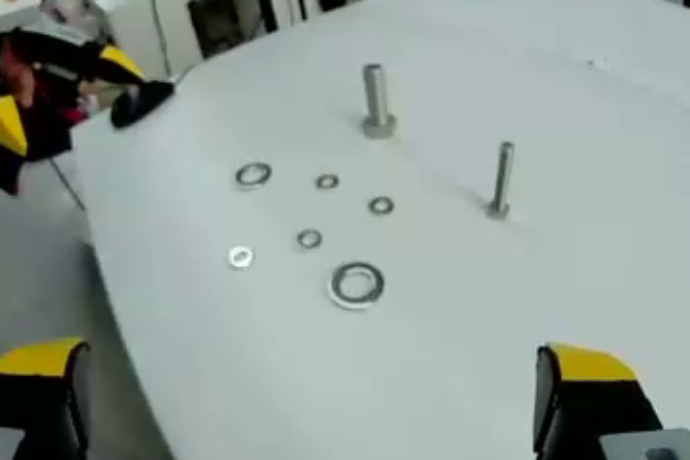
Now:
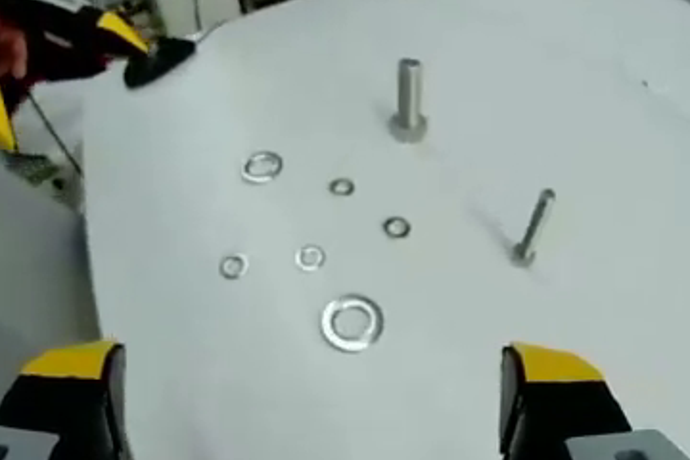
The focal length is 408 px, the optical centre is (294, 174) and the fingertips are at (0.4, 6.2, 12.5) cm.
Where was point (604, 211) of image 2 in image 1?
[568, 167]
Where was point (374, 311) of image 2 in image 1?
[374, 274]
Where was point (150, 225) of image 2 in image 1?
[157, 236]
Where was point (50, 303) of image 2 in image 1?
[69, 315]
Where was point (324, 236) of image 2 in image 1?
[318, 222]
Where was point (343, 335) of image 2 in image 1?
[349, 297]
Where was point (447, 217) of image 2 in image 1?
[426, 193]
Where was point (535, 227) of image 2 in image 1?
[503, 178]
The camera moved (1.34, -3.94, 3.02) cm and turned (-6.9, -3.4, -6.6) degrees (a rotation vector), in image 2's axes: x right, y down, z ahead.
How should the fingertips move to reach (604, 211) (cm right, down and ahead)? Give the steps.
In image 1: (568, 167)
Lens distortion: too large to triangulate
Depth by eye ≈ 23.6 cm
Right of the camera ≈ 22.8 cm
Down from the camera ≈ 2.7 cm
From the fingertips = (right, down, depth) - fingertips = (22.8, 2.7, 23.6) - (0.4, 6.2, 12.5) = (22.4, -3.5, 11.1) cm
Between the fingers? no
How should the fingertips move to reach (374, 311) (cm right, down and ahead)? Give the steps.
In image 1: (374, 274)
Lens distortion: small
Corrected for the turn = (374, 274) rotated by (6.9, 3.4, 6.6) degrees = (388, 234)
Parallax in y = 234 - 311 = -77 px
Pixels from centre = 234 - 174 = 60 px
Depth = (focal length × move down - pixels from centre × move ahead) / parallax = (408 × (-3.94) - 60 × 3.02) / (-77) = (-1607.52 - 181.2) / (-77) = -1788.72 / (-77) = 23.2 cm
Right of the camera ≈ 4.8 cm
Down from the camera ≈ 8.2 cm
From the fingertips = (right, down, depth) - fingertips = (4.8, 8.2, 23.2) - (0.4, 6.2, 12.5) = (4.4, 2.0, 10.7) cm
Between the fingers? no
